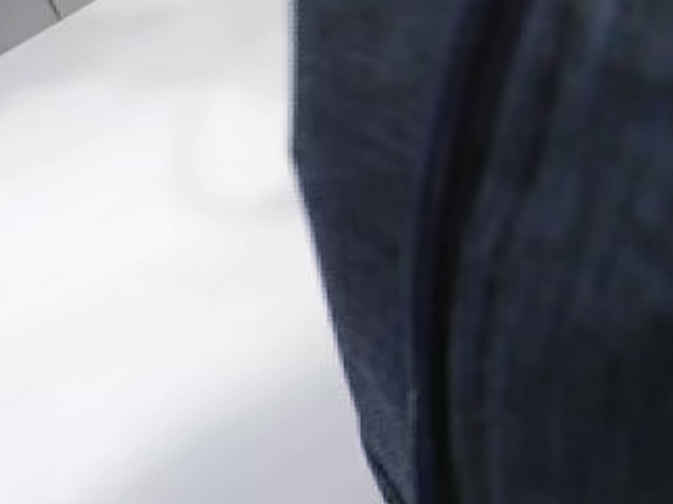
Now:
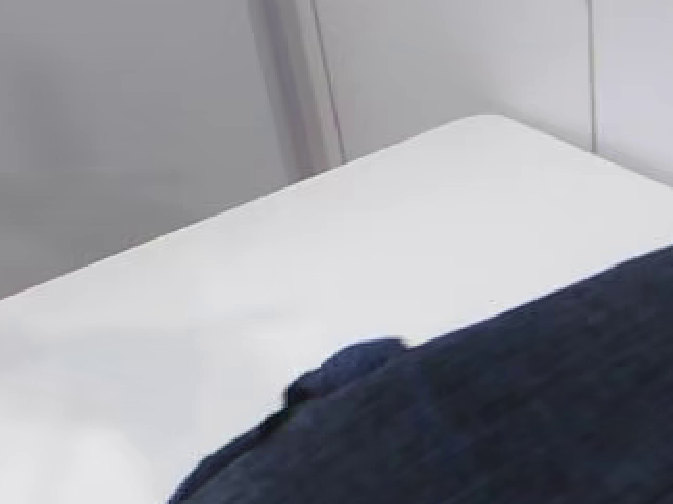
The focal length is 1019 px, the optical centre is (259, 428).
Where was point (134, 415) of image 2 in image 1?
[258, 68]
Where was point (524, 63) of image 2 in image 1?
out of view
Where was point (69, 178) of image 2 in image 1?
out of view
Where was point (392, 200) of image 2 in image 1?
out of view
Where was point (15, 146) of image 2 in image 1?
out of view
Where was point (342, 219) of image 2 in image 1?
out of view
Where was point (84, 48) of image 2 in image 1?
out of view
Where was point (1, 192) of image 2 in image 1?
out of view
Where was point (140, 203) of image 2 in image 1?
out of view
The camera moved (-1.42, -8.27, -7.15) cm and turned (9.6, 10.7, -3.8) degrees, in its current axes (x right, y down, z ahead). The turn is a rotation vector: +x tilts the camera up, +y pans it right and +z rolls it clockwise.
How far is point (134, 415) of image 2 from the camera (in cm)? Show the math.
Match in image 1: (258, 68)
Lens distortion: small
With the camera's turn undone = (258, 68) rotated by (-9.6, -10.7, 3.8) degrees = (87, 242)
Shift in y = 242 - 415 = -173 px
Pixels from centre = 242 - 428 = -186 px
Depth = (focal length * move down - pixels from centre * move ahead) / shift = (1019 * (-8.27) - (-186) * (-7.15)) / (-173) = (-8427.13 - 1329.9) / (-173) = -9757.03 / (-173) = 56.4 cm
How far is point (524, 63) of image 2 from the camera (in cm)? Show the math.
Match in image 1: out of view, so can't triangulate
Depth: about 73.8 cm
